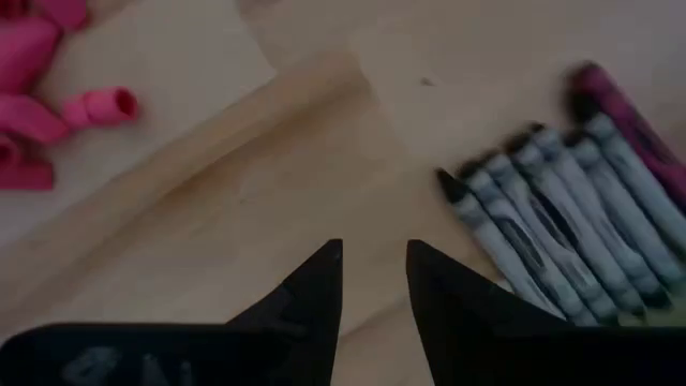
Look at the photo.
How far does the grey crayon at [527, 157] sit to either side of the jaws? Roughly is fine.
right: 54 millimetres
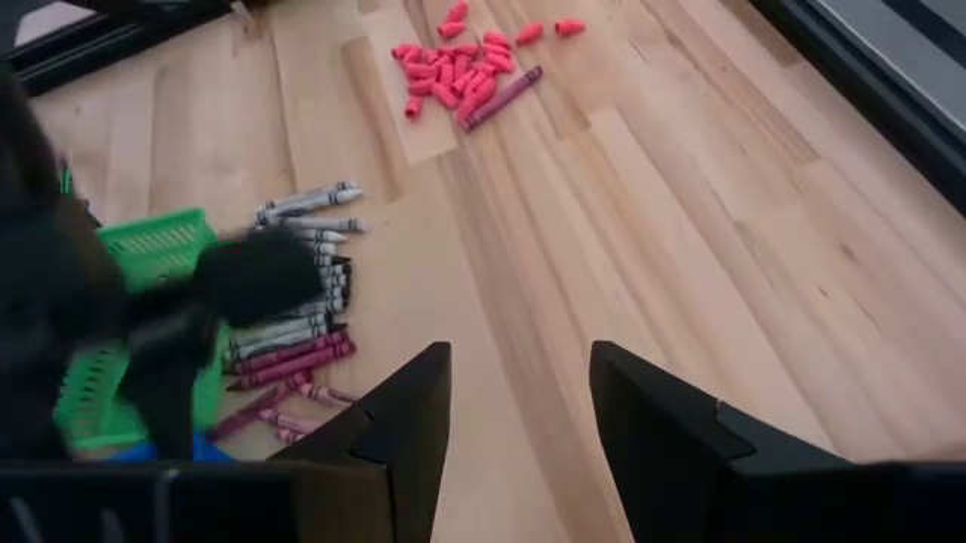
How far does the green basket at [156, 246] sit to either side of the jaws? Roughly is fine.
left: 246 millimetres
